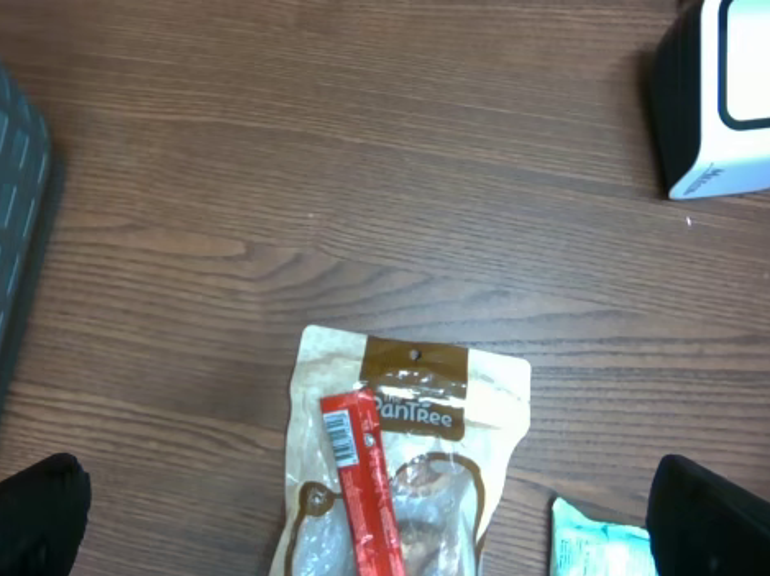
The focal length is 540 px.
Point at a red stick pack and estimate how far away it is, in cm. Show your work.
Location: (350, 411)
Opposite edges: (345, 497), (389, 488)
Apparent span = √((389 - 345)² + (497 - 488)²) = 45 px
Actual span ≈ 2.6 cm
Distance = focal length · actual span / apparent span = 540 · 2.6 / 45 = 31.2 cm
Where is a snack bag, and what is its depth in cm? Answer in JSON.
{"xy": [452, 391], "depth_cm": 34.1}
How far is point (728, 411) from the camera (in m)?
0.361
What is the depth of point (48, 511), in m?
0.084
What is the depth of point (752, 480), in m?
0.353
